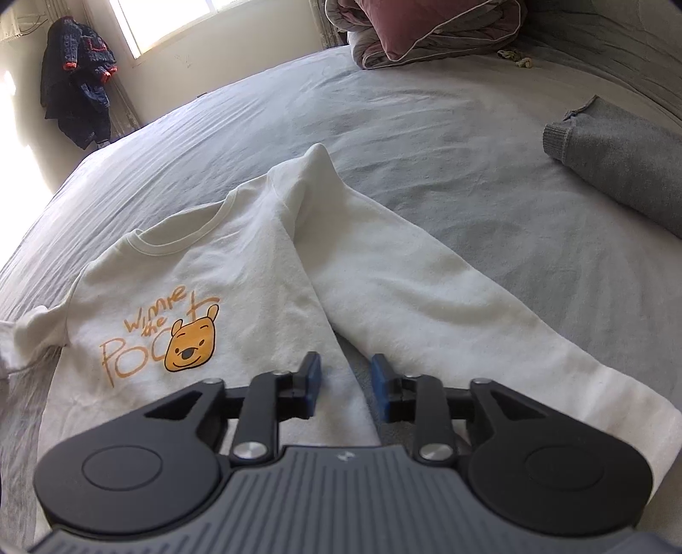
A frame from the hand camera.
Q: What is the distance between the camera and the spot at (429,97)?
A: ~40.7 centimeters
Q: What's the length of the vector from the spot at (350,29) to the spot at (178,254)?
A: ~72.9 centimeters
Q: How much farther into the scene does the spot at (178,254) lie than the spot at (104,372)?
A: ~8.1 centimeters
Q: please estimate depth for the spot at (309,275)
A: ~22.2 centimeters
